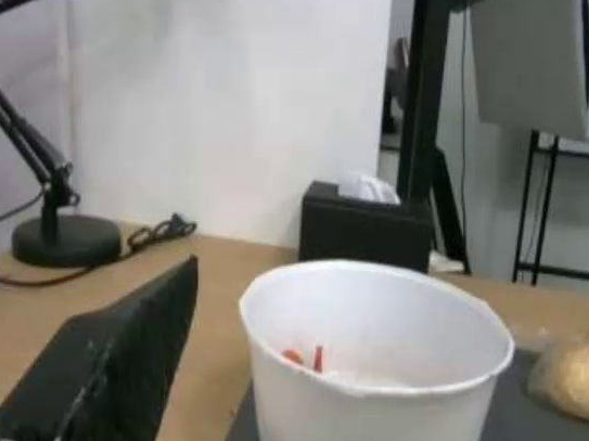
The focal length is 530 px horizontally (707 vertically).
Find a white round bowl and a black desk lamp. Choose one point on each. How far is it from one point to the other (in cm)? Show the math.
White round bowl: at (375, 437), depth ≈ 37.0 cm
Black desk lamp: at (50, 242), depth ≈ 74.2 cm
Offset in the image plane ≈ 46.8 cm
Depth offset = 74.2 - 37.0 = 37.2 cm
Distance = √(offset in the image plane² + depth offset²) = √(46.8² + 37.2²) = 59.8 cm
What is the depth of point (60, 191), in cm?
76.3
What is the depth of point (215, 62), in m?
0.878
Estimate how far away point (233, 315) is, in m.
0.680
